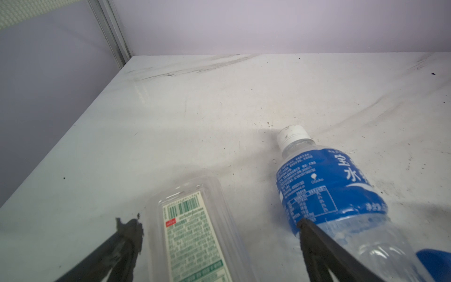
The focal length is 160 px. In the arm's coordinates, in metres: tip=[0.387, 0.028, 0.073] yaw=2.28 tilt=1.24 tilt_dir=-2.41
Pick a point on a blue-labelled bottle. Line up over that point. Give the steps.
Blue-labelled bottle: pixel (327, 186)
Going straight down, the gripper lands at: (225, 250)
Offset right in the picture ≈ 0.071 m
Offset up in the picture ≈ 0.022 m
Picture right, in the arm's axes = (cos(yaw), sin(yaw)) = (cos(2.28), sin(2.28)) = (-0.651, 0.759)
Picture up, in the arm's axes = (-sin(yaw), cos(yaw)) = (-0.759, -0.651)
Move = offset right × picture right + offset up × picture up = 0.071 × (-0.651, 0.759) + 0.022 × (-0.759, -0.651) = (-0.063, 0.040) m
New position = tip + move = (0.387, 0.028) + (-0.063, 0.040) = (0.324, 0.068) m
Length of the move = √((-0.063)² + 0.040²) = 0.075 m
Already lined up (within 0.02 m)? 0.075 ≥ 0.02, so no
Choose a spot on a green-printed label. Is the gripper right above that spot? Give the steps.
Green-printed label: pixel (193, 234)
Going straight down, the gripper lands at: (225, 250)
Offset right in the picture ≈ -0.016 m
Offset up in the picture ≈ -0.003 m
Picture right, in the arm's axes = (cos(yaw), sin(yaw)) = (cos(2.28), sin(2.28)) = (-0.651, 0.759)
Picture up, in the arm's axes = (-sin(yaw), cos(yaw)) = (-0.759, -0.651)
Move = offset right × picture right + offset up × picture up = -0.016 × (-0.651, 0.759) + (-0.003) × (-0.759, -0.651) = (0.013, -0.010) m
New position = tip + move = (0.387, 0.028) + (0.013, -0.010) = (0.400, 0.018) m
Length of the move = √(0.013² + (-0.010)²) = 0.016 m
Lined up (within 0.02 m)? 0.016 < 0.02, so yes
